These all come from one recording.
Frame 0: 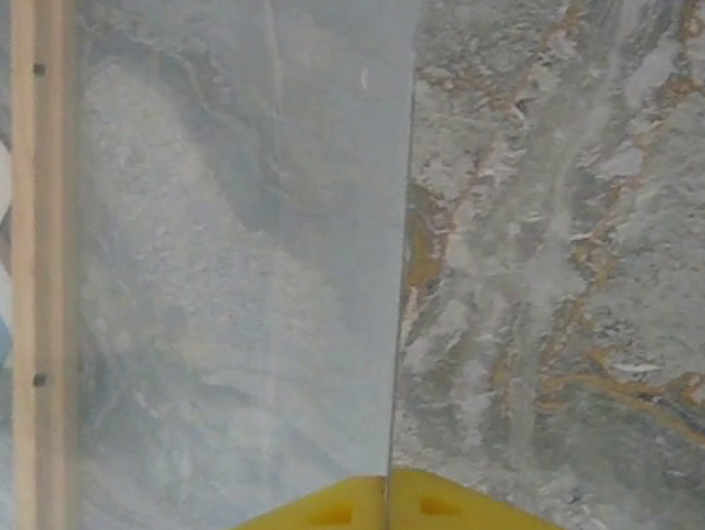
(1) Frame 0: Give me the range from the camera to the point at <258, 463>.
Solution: ~244 mm
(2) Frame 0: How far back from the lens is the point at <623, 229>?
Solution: ~176 mm
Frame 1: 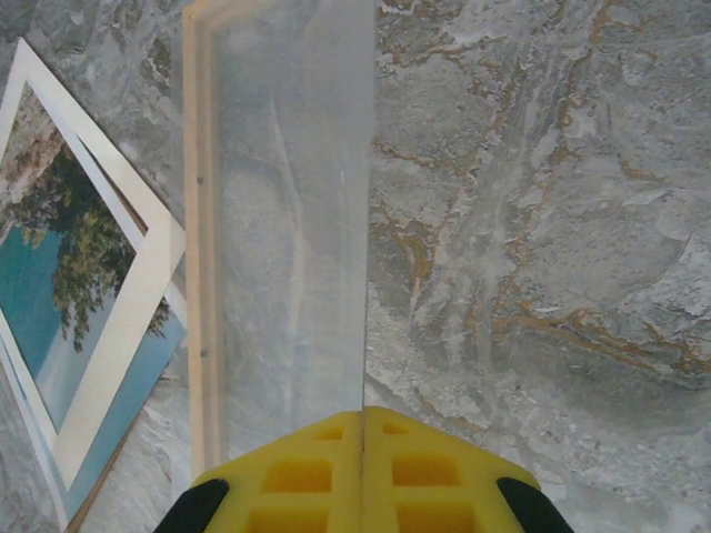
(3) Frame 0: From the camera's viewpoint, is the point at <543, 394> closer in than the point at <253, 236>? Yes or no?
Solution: Yes
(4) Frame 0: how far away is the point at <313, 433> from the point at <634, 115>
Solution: ~133 mm
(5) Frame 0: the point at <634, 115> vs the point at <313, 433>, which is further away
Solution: The point at <313, 433>
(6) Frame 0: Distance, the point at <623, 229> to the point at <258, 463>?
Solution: ~140 mm
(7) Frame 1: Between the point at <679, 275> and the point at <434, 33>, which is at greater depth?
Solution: The point at <434, 33>
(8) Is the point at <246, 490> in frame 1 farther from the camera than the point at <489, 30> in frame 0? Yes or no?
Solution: No
